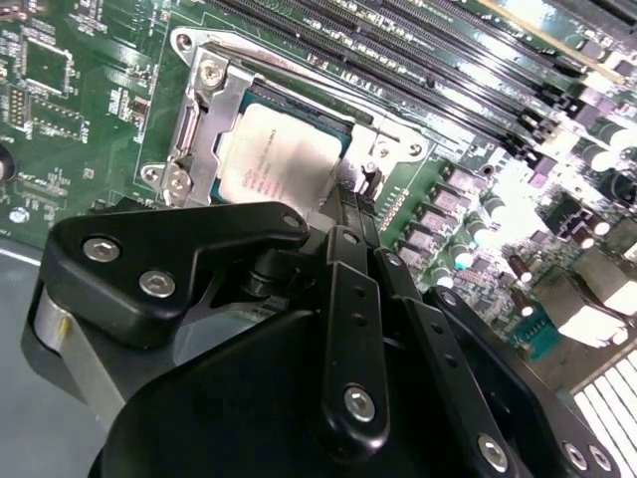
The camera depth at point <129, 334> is 0.068 metres.
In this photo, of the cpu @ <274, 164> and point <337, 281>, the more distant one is the cpu @ <274, 164>.
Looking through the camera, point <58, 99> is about 0.151 metres away.
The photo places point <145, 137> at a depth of 0.158 metres.
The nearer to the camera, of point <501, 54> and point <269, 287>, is point <269, 287>.
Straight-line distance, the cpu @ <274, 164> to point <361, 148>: 0.034 metres.
